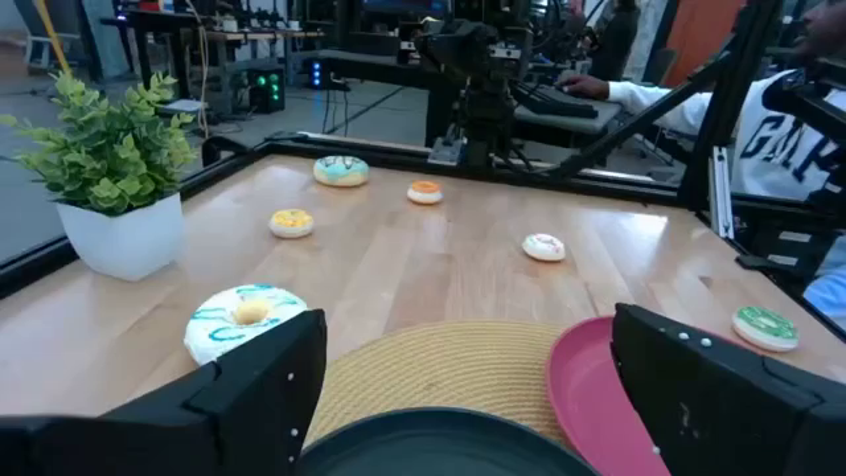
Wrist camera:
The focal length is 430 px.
Your fingertips get to the pink plate located at column 600, row 422 if you move the hand 10.5cm right, 15.4cm down and 12.9cm forward.
